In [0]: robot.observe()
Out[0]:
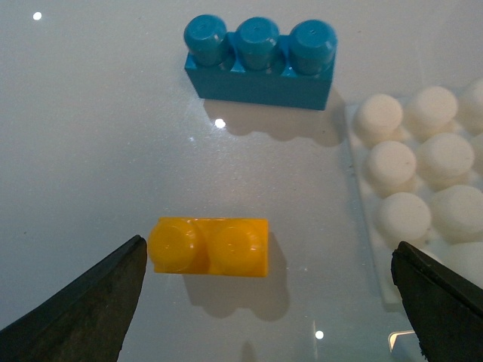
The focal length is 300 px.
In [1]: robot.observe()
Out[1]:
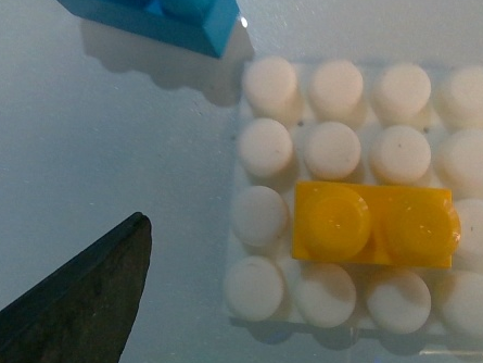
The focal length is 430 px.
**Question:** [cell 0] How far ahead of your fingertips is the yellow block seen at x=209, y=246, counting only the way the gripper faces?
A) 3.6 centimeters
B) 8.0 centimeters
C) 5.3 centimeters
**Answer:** A

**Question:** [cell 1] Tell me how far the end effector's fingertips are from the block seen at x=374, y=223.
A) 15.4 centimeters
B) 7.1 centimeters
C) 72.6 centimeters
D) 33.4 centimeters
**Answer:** B

